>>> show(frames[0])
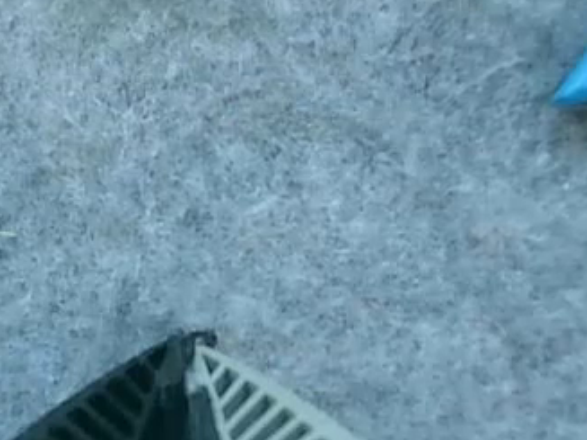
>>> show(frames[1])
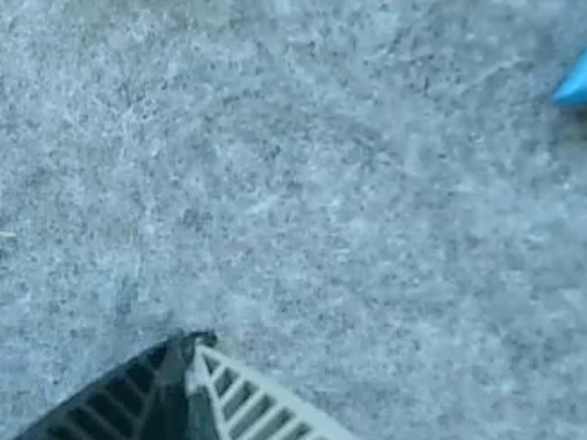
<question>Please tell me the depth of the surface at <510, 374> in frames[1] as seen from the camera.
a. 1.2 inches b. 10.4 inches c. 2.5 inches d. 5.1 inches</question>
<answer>d.</answer>
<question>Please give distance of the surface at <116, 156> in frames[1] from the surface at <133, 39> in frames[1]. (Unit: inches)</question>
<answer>0.8 inches.</answer>
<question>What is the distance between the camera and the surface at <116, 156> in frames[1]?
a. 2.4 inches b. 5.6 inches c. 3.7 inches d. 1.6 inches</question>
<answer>b.</answer>
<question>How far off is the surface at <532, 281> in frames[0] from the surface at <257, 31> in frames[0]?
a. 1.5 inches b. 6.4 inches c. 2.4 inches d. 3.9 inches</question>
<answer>c.</answer>
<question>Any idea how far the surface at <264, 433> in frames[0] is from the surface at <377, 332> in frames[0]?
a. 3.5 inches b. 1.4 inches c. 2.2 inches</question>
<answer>b.</answer>
